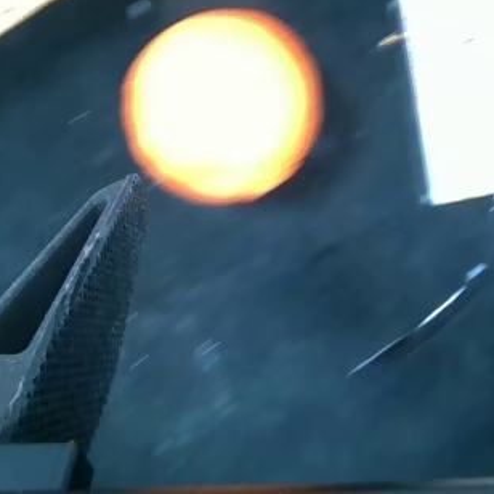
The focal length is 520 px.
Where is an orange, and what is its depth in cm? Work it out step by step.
Position in the image: (220, 85)
Opposite edges: (222, 10), (222, 202)
Apparent size = 202 - 10 = 192 px
Real size ≈ 6.9 cm
Distance from the camera = focal length · real size / apparent size = 520 · 6.9 / 192 = 18.7 cm
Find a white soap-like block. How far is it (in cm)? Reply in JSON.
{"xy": [473, 18], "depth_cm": 23.1}
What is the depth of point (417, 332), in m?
0.256
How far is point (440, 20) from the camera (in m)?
0.230
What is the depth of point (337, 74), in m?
0.244
